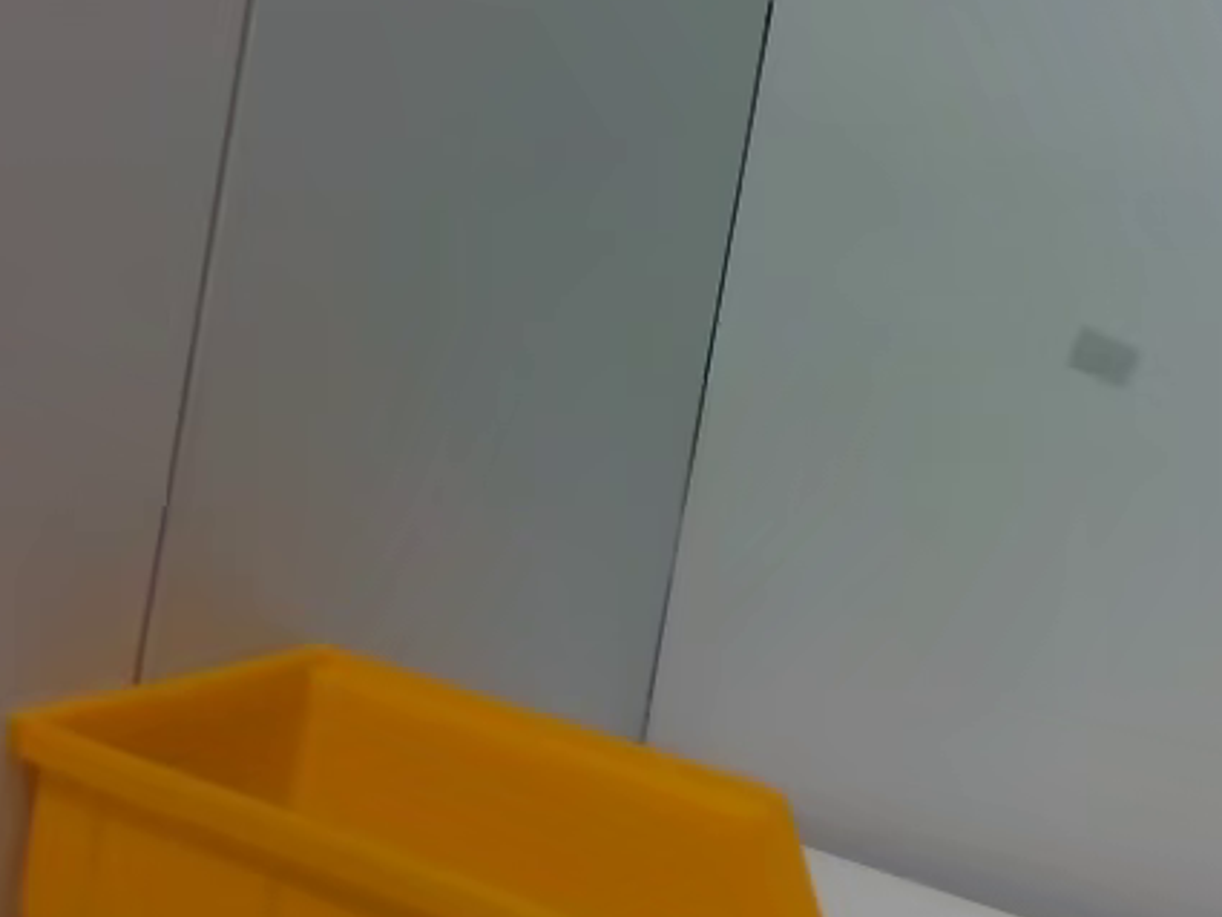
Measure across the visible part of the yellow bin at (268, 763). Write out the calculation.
True size ≈ 21.9 cm
Edges: (35, 807), (786, 807)
Size in the image = 786 - 35 = 751 px
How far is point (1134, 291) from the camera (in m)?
0.865
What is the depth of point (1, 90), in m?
0.458
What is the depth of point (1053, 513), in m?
0.876
